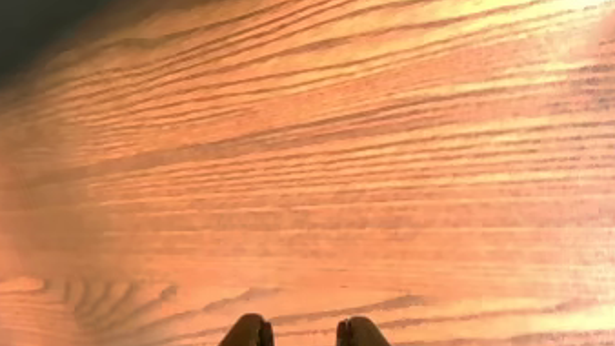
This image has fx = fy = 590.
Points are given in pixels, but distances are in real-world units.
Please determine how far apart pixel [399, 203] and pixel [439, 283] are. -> 4.1 centimeters
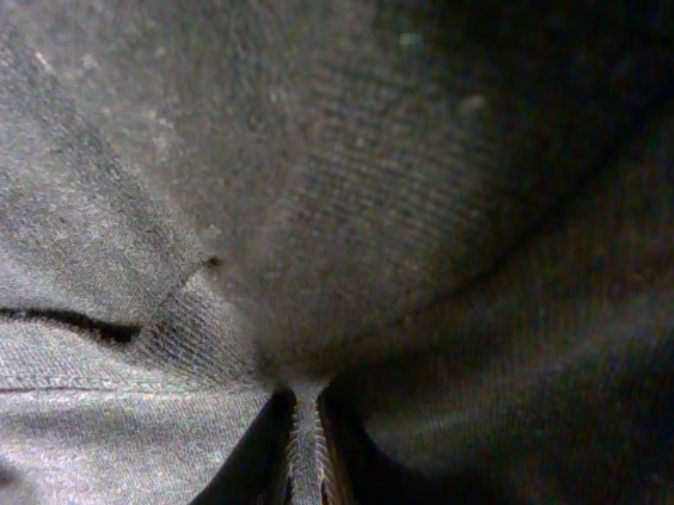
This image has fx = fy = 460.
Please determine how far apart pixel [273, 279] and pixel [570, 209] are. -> 5.0 centimeters
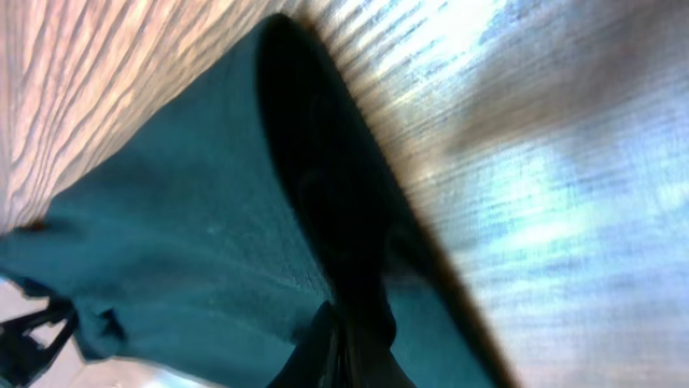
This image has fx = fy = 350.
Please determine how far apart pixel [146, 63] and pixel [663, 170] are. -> 16.4 centimeters
